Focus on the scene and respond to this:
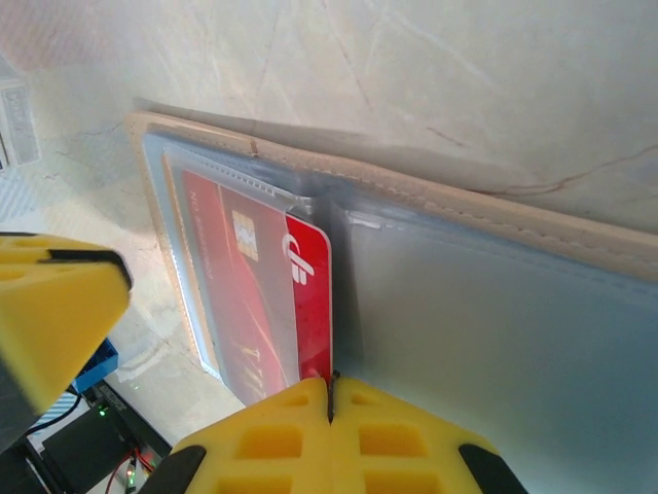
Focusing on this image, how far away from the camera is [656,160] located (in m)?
0.049

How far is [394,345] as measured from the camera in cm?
9.4

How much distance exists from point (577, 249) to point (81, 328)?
12.0 cm

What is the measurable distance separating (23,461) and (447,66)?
0.441 meters

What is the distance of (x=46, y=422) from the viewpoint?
0.360 m

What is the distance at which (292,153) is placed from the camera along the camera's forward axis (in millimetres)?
89

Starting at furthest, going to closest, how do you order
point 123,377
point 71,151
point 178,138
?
point 123,377 > point 71,151 > point 178,138

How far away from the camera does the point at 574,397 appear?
0.070 meters

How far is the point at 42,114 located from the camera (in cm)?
18.2

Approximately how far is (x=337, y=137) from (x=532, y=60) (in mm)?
36

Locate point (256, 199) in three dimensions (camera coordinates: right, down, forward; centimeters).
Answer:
(-1.6, -1.1, 9.3)

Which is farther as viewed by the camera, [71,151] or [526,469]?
[71,151]

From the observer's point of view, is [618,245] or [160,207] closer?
[618,245]

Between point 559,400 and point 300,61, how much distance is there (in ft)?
0.260

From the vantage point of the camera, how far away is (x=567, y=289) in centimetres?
6.3

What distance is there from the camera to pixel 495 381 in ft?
0.264

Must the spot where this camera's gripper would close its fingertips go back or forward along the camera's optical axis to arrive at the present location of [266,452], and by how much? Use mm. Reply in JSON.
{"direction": "back", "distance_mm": 22}

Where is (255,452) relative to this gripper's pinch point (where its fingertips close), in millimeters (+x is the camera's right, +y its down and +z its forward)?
(-13, 1, -23)

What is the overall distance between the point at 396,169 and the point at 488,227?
2.0 cm

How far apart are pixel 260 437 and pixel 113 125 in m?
0.121

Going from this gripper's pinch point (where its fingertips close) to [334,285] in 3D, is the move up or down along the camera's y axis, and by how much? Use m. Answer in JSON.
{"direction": "up", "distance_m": 0.026}

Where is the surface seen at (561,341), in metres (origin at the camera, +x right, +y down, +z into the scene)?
(0.040, 0.016, 0.067)

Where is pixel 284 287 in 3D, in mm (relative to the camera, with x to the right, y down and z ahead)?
(-10, 9, 97)

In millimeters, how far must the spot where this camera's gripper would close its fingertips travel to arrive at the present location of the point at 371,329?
19

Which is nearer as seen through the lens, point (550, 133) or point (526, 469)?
point (550, 133)

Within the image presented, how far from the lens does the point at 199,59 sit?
0.313 feet

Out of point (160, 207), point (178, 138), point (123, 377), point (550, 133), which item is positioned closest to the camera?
point (550, 133)
